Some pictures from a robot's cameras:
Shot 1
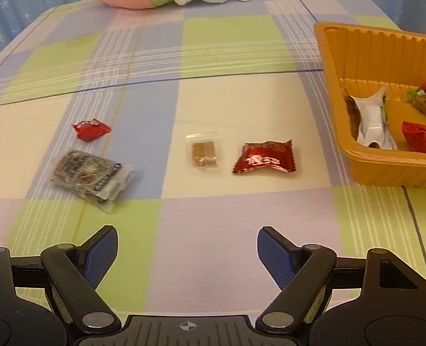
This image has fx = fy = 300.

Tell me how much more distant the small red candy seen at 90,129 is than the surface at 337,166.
Roughly 1.7 in farther from the camera.

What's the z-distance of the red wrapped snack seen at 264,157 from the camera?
It's about 10.2 in away.

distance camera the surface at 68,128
I'd say 13.0 in.

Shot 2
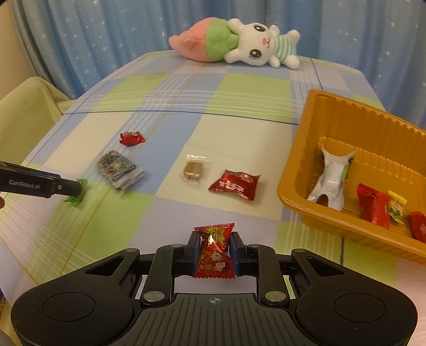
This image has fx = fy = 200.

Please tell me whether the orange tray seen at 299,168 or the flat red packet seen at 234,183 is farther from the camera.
Farther: the flat red packet

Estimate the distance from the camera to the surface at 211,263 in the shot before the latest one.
Roughly 8.6 in.

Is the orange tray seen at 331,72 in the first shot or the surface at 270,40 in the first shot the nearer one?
The orange tray seen at 331,72 in the first shot is nearer.

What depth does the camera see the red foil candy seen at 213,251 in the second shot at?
It's 4.9 in away.

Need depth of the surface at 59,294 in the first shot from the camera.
Estimated at 2.5 in.

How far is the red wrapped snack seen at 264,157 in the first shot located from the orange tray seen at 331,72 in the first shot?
It's about 3.8 in.

